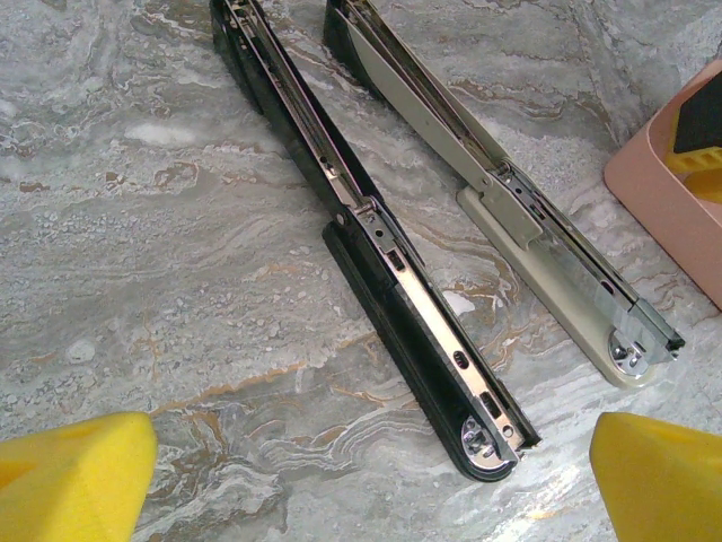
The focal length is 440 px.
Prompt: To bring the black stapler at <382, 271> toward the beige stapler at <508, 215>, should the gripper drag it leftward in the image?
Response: No

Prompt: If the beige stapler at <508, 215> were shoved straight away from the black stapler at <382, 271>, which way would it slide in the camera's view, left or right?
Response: Right

